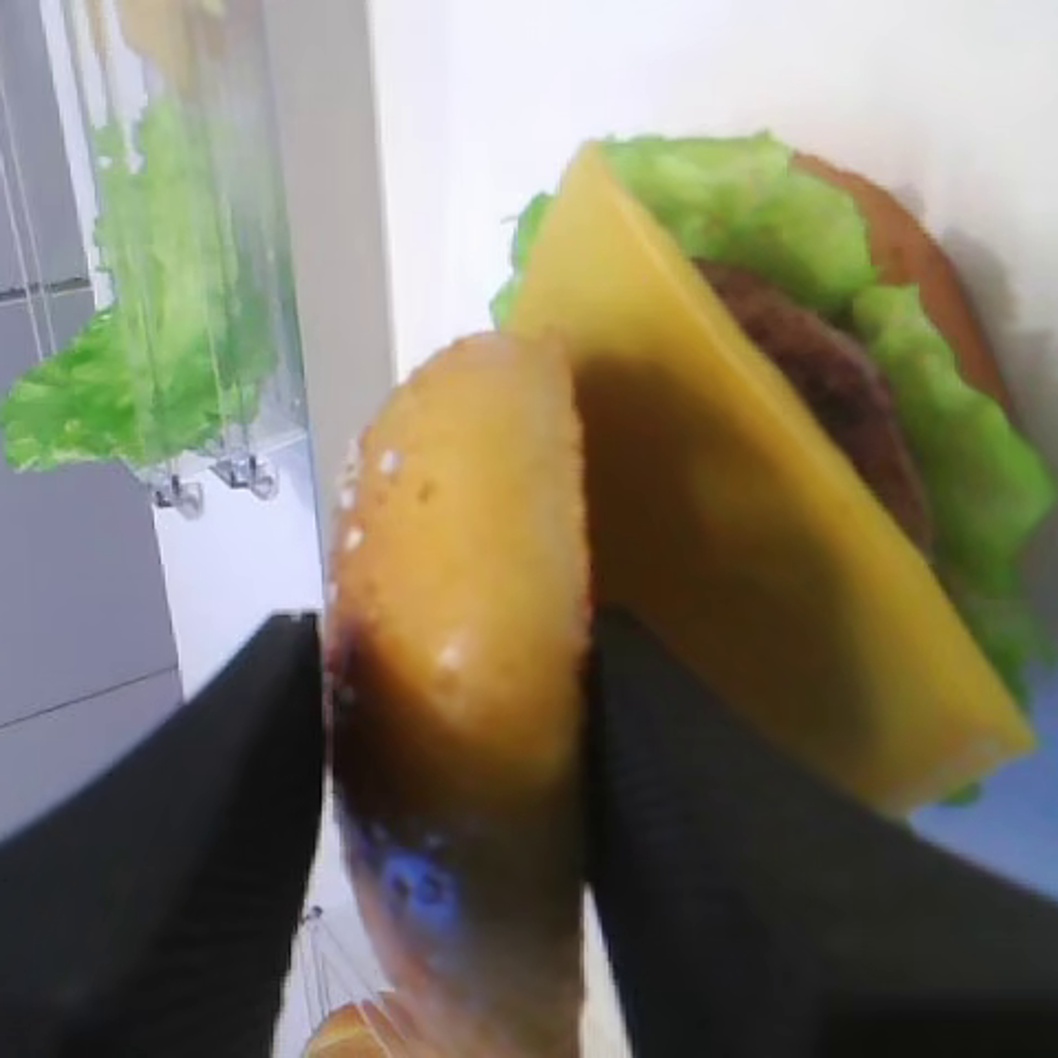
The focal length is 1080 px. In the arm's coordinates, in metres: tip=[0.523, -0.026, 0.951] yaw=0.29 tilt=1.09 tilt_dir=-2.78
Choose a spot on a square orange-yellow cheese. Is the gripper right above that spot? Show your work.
Square orange-yellow cheese: pixel (739, 552)
Going straight down, the gripper lands at: (749, 624)
Offset right in the picture ≈ -0.003 m
Offset up in the picture ≈ 0.009 m
Picture right, in the arm's axes = (cos(yaw), sin(yaw)) = (cos(0.29), sin(0.29)) = (0.958, 0.286)
Picture up, in the arm's axes = (-sin(yaw), cos(yaw)) = (-0.286, 0.958)
Move = offset right · picture right + offset up · picture up = -0.003 · (0.958, 0.286) + 0.009 · (-0.286, 0.958) = (-0.005, 0.008) m
Target = tip + move = (0.523, -0.026) + (-0.005, 0.008) = (0.518, -0.018) m
Distance to move = √((-0.005)² + 0.008²) = 0.009 m
Lined up (within 0.02 m)? 0.009 < 0.02, so yes
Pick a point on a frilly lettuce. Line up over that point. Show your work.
Frilly lettuce: pixel (959, 439)
Going straight down, the gripper lands at: (749, 624)
Offset right in the picture ≈ 0.006 m
Offset up in the picture ≈ 0.023 m
Picture right, in the arm's axes = (cos(yaw), sin(yaw)) = (cos(0.29), sin(0.29)) = (0.958, 0.286)
Picture up, in the arm's axes = (-sin(yaw), cos(yaw)) = (-0.286, 0.958)
Move = offset right · picture right + offset up · picture up = 0.006 · (0.958, 0.286) + 0.023 · (-0.286, 0.958) = (-0.001, 0.024) m
Target = tip + move = (0.523, -0.026) + (-0.001, 0.024) = (0.522, -0.002) m
Distance to move = √((-0.001)² + 0.024²) = 0.024 m
Lined up before the move (within 0.02 m)? 0.024 ≥ 0.02, so no
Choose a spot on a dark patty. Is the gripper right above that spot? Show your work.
Dark patty: pixel (816, 375)
Going straight down, the gripper lands at: (749, 624)
Offset right in the picture ≈ -0.005 m, ignoring height (the point only appears right of the landing spot because of the viewpoint)
Offset up in the picture ≈ 0.031 m
Picture right, in the arm's axes = (cos(yaw), sin(yaw)) = (cos(0.29), sin(0.29)) = (0.958, 0.286)
Picture up, in the arm's axes = (-sin(yaw), cos(yaw)) = (-0.286, 0.958)
Move = offset right · picture right + offset up · picture up = -0.005 · (0.958, 0.286) + 0.031 · (-0.286, 0.958) = (-0.014, 0.028) m
Target = tip + move = (0.523, -0.026) + (-0.014, 0.028) = (0.509, 0.002) m
Distance to move = √((-0.014)² + 0.028²) = 0.031 m
Lined up (within 0.02 m)? 0.031 ≥ 0.02, so no
